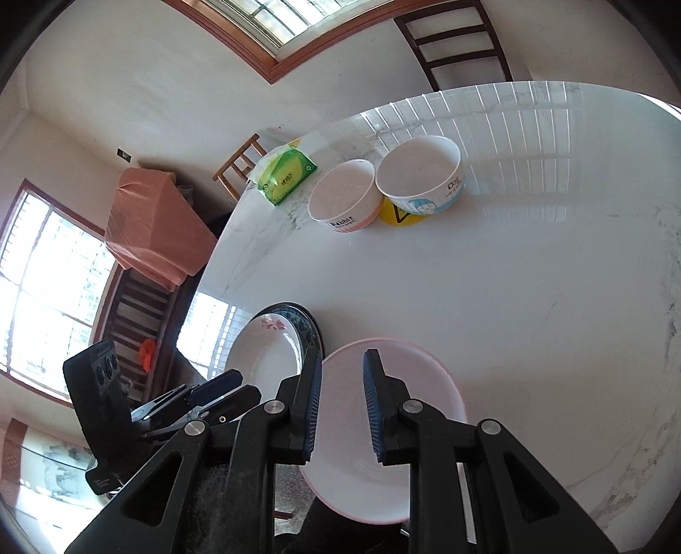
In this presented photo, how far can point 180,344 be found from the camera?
0.636 m

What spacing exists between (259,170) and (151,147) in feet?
6.490

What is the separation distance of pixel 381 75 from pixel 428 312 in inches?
43.19

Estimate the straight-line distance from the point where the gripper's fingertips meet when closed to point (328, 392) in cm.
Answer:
10.6

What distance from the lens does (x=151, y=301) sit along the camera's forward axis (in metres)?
2.315

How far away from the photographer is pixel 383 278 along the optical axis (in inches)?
12.66

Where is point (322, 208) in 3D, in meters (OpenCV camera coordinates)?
(-0.026, -0.122, 0.383)

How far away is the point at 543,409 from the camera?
6.30 inches

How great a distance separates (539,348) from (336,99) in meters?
1.291

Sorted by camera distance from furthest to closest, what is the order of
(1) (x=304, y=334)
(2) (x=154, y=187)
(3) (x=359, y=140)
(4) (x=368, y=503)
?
(2) (x=154, y=187) > (3) (x=359, y=140) > (1) (x=304, y=334) > (4) (x=368, y=503)

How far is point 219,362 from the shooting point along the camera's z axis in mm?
471

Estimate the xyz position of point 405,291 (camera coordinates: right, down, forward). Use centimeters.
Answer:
(7.6, 0.2, 29.6)

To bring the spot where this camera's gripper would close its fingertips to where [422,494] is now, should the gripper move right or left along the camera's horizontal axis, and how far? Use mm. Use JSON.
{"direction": "right", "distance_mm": 18}

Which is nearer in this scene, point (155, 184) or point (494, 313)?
point (494, 313)

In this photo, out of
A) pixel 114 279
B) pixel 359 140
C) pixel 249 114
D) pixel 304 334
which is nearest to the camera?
pixel 304 334

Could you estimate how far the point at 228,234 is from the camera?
27.57 inches

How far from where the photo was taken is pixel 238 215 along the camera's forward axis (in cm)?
71.0

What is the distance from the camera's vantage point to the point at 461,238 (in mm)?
277

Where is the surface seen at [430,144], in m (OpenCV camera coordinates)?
(0.120, -0.191, 0.292)

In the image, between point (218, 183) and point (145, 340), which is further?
point (145, 340)

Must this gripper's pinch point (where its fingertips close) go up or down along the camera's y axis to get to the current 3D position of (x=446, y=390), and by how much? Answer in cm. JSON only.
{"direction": "down", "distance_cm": 3.9}

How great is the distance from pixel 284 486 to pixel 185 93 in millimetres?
2255

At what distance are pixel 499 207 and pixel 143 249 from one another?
7.820ft

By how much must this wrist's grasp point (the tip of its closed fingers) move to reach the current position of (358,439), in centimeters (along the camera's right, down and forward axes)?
(1.4, 8.8, 6.3)

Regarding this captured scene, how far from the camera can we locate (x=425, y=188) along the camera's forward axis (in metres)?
0.325

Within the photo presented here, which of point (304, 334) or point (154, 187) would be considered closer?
point (304, 334)

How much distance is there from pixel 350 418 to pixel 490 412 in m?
0.128
